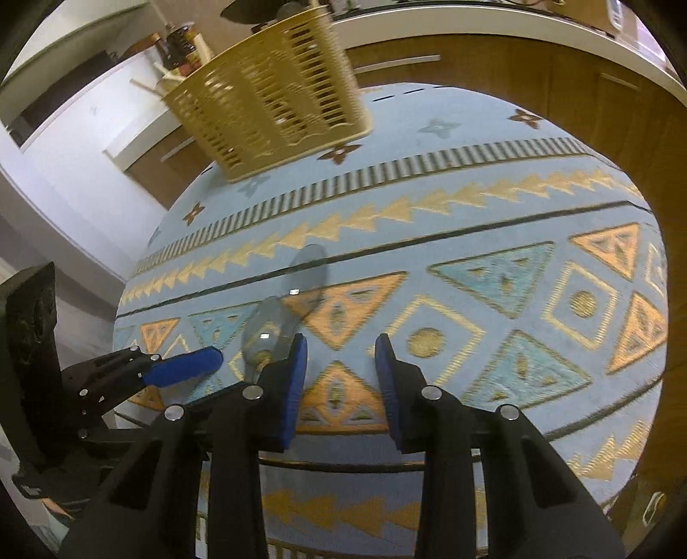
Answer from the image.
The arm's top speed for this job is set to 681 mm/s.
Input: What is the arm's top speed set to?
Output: The arm's top speed is set to 681 mm/s.
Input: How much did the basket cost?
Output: Can't tell from the photo.
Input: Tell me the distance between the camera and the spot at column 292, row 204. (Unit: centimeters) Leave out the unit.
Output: 22.1
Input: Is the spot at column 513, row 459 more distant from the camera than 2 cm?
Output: Yes
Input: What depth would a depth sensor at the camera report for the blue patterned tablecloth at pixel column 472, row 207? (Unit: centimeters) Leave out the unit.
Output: 15.6
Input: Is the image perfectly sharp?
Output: No, it looks somewhat soft and grainy, though the main objects are still easy to make out.
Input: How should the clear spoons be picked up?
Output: Grip them gently by the handle, since thin clear plastic could crack or slip.
